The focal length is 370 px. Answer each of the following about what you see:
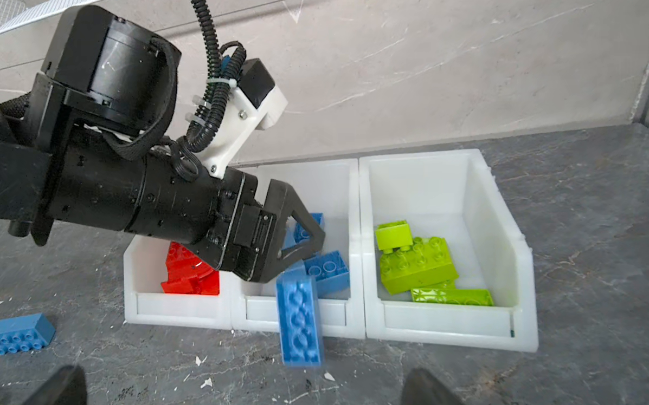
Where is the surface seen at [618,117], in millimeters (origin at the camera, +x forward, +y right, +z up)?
(602, 395, 115)

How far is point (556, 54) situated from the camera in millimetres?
546

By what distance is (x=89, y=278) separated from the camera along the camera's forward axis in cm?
44.4

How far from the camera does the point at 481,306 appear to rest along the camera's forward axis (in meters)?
0.323

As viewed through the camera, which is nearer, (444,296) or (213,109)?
(213,109)

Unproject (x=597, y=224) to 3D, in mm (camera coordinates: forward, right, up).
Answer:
(437, 264, -18)

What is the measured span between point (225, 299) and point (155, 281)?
0.107 m

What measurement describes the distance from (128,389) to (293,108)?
426 mm

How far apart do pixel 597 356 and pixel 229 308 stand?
0.293m

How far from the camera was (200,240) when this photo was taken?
0.857ft

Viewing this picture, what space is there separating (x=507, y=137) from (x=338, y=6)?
0.290 meters

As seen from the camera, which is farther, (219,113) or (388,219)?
(388,219)

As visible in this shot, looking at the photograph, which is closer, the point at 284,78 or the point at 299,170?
the point at 299,170

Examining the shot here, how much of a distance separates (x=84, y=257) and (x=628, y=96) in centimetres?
78.2

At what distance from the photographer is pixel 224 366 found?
34.3cm

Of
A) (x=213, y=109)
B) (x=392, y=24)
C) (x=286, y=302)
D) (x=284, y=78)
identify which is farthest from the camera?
(x=284, y=78)

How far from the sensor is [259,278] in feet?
0.836

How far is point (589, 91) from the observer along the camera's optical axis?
1.895 feet

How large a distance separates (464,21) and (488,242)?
0.973 feet

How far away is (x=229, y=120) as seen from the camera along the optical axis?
26.7cm

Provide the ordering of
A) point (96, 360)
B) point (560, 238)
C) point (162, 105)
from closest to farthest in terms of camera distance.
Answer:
1. point (162, 105)
2. point (96, 360)
3. point (560, 238)

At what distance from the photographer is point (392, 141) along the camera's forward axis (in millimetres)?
620

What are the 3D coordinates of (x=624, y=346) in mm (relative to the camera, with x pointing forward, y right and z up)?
(344, 221, -100)
